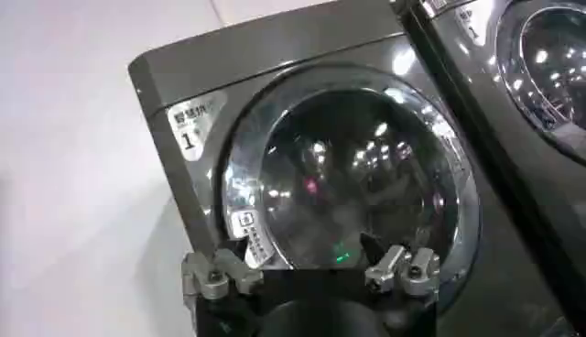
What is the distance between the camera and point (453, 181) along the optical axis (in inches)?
25.92

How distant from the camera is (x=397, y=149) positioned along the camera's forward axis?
701mm

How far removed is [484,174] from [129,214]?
48.61 inches

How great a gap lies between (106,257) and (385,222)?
1059mm

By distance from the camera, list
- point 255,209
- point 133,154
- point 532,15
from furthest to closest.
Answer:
point 133,154 → point 532,15 → point 255,209

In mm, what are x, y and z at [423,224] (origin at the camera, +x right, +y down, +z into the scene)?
(288, 116, 669)

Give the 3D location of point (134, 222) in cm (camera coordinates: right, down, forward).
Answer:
(-63.9, 20.2, 120.3)

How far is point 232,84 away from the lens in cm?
63.2

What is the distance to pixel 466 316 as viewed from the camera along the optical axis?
622mm

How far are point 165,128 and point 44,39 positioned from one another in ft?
4.100

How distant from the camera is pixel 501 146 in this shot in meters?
0.764

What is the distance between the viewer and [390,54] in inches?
28.90

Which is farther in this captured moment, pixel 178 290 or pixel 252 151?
pixel 178 290

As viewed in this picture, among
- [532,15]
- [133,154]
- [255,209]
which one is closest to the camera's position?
[255,209]

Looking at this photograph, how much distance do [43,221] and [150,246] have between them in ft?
1.332

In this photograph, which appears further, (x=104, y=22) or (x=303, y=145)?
(x=104, y=22)

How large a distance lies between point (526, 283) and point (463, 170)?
0.946 feet

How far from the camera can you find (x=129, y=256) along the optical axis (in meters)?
1.167

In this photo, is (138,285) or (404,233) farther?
(138,285)

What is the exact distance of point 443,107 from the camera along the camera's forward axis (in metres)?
0.754

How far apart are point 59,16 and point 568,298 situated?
82.67 inches

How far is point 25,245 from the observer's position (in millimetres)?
1111

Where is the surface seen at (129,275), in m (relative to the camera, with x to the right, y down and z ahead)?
(-0.629, 0.393, 1.150)
